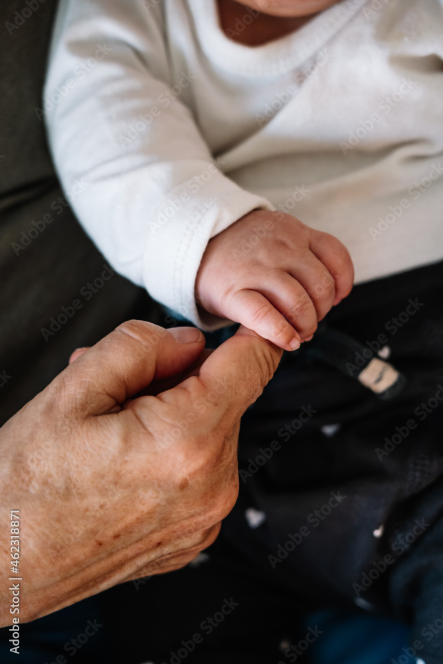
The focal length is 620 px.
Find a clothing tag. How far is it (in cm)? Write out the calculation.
Position in the image: (378, 376)
Edge pixels: (358, 377), (398, 374)
Span in the image = √((398 − 358)² + (377 − 374)²) = 40 px
Actual span ≈ 1.6 cm
Distance = focal length × actual span ÷ span in the image = 620 × 1.6 ÷ 40 = 24.8 cm
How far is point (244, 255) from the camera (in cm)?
22.0
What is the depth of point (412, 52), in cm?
24.9
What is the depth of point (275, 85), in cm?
26.9
